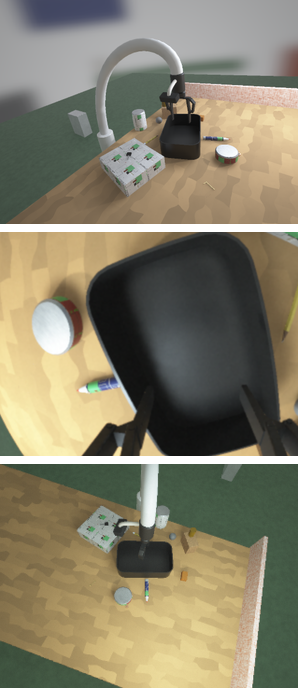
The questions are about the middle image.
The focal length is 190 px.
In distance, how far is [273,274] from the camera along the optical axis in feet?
0.67

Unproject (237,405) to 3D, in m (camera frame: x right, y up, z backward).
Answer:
(0.138, -0.103, -0.278)

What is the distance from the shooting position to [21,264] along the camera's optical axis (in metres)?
0.28

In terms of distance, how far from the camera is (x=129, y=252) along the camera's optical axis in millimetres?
236

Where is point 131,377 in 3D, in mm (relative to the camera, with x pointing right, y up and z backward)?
(-23, -43, -242)

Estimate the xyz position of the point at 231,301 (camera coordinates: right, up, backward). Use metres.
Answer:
(0.105, 0.055, -0.226)

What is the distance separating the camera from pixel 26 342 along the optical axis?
0.33 m

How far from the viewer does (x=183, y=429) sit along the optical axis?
12.11 inches

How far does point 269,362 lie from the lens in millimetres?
181

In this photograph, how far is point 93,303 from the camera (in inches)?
7.90

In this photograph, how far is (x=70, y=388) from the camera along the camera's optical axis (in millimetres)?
337

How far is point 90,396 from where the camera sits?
1.093 feet
